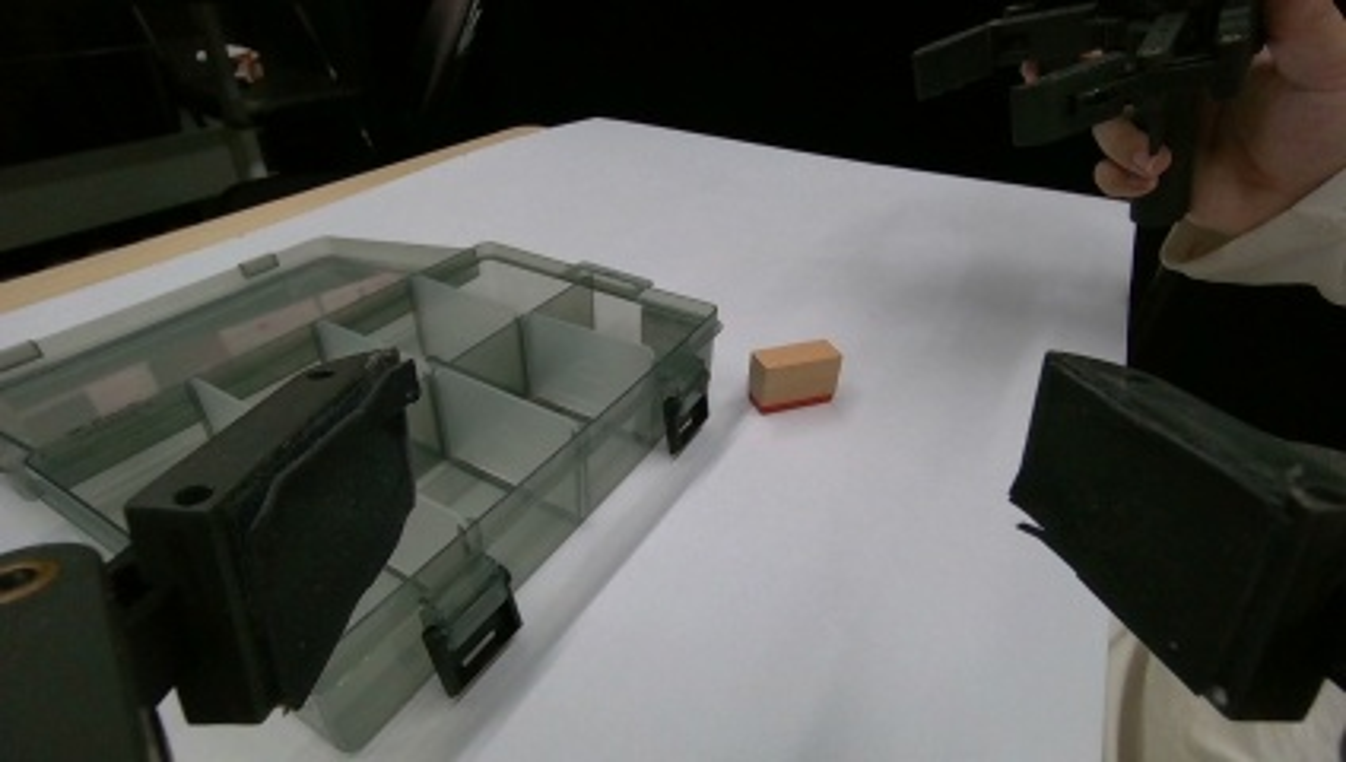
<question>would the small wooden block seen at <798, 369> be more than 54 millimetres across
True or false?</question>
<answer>False</answer>
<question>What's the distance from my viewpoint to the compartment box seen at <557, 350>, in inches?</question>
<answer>Depth: 10.9 inches.</answer>
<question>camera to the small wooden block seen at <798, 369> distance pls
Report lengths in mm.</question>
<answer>About 287 millimetres.</answer>
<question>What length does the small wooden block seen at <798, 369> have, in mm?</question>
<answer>Approximately 39 millimetres.</answer>
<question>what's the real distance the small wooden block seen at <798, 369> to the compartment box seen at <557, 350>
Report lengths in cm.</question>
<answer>Straight line: 9.9 centimetres.</answer>
